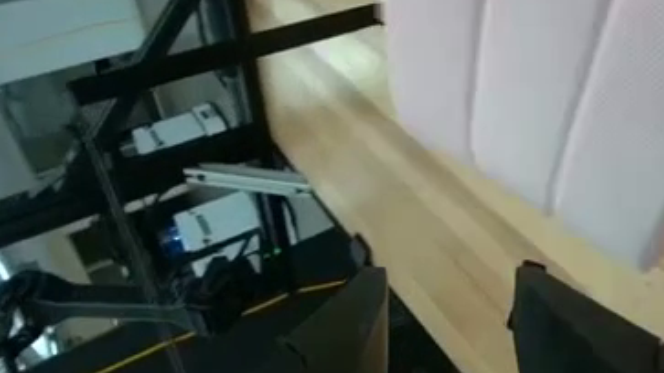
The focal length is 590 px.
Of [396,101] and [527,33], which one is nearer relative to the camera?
[527,33]

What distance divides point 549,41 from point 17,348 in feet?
2.877

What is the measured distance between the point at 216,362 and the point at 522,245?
230.5cm

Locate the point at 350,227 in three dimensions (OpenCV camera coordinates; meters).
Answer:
(0.020, 0.040, 0.575)

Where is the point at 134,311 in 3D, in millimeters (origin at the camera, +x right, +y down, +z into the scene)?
(-273, 176, 855)

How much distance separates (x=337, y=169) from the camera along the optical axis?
549mm

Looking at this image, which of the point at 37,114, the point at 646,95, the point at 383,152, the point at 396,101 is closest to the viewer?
the point at 646,95

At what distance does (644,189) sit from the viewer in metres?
0.103

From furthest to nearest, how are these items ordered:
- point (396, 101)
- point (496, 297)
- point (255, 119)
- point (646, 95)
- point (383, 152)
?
point (255, 119)
point (383, 152)
point (496, 297)
point (396, 101)
point (646, 95)

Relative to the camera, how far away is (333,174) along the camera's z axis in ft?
1.841

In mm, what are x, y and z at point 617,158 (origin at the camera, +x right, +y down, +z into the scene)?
(53, -5, 104)

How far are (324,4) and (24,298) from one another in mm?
640

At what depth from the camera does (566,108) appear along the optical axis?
0.108 metres

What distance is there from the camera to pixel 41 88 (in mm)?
4804

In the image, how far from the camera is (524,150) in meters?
0.122

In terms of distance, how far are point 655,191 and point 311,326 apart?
0.068 meters

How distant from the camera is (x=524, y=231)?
1.004 ft

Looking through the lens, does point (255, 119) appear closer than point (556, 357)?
No

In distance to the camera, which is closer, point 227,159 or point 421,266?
point 421,266

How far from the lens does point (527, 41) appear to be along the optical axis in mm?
106

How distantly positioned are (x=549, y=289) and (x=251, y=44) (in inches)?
7.86

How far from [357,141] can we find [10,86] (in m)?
4.940

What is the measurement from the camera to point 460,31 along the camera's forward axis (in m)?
0.115
